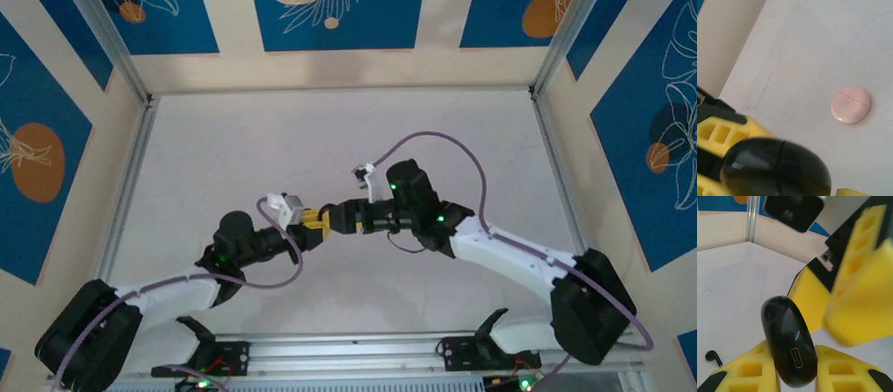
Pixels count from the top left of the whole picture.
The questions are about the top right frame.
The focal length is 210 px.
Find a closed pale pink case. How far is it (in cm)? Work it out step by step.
Position in the image: (851, 104)
Edges: (842, 122), (859, 87)
Span in pixels = √((859 - 842)² + (122 - 87)²) = 39 px
Actual span ≈ 4.9 cm
Distance from the camera = focal length · actual span / span in pixels = 210 · 4.9 / 39 = 26.4 cm
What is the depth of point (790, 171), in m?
0.075
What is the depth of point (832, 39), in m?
0.338
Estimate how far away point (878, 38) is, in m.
0.275
